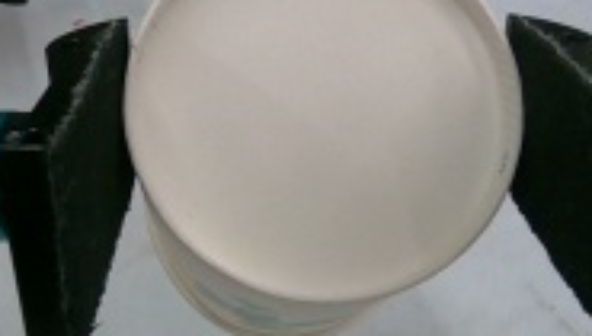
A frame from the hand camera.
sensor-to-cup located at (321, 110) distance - 3.8 inches
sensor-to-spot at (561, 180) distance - 3.6 inches
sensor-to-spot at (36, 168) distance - 2.8 inches
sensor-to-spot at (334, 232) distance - 3.7 inches
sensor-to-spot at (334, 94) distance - 3.8 inches
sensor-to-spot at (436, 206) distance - 3.7 inches
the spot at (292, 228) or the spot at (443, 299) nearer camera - the spot at (292, 228)
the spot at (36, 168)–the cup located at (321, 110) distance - 1.6 inches
